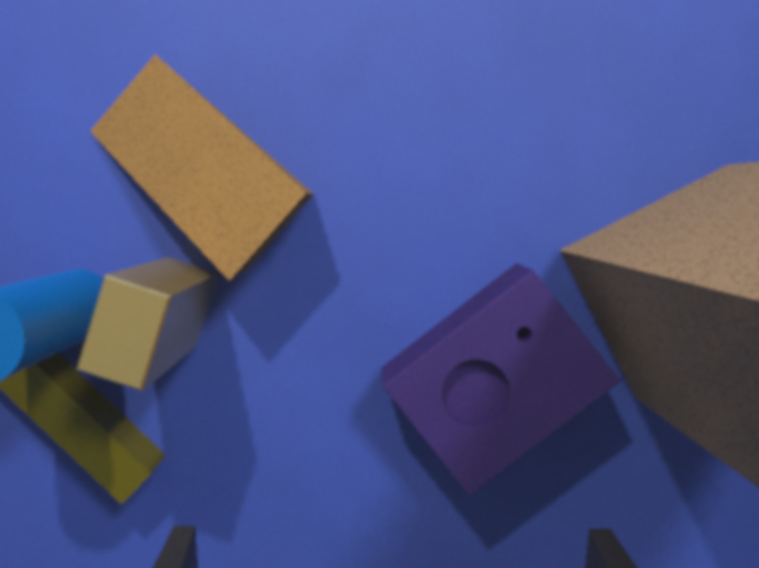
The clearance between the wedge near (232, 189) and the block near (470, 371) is 0.069 m.
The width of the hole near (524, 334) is 0.006 m.
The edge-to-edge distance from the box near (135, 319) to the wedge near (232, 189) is 0.009 m.
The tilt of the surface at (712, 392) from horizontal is 90°.
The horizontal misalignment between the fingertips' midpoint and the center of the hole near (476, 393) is 0.038 m.
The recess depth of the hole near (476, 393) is 0.006 m.
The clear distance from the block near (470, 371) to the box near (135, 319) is 0.077 m.
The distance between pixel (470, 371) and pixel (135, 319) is 0.125 m.
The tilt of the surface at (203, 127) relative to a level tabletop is 23°.
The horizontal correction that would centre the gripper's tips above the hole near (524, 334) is 0.065 m.
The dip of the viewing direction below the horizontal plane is 83°.
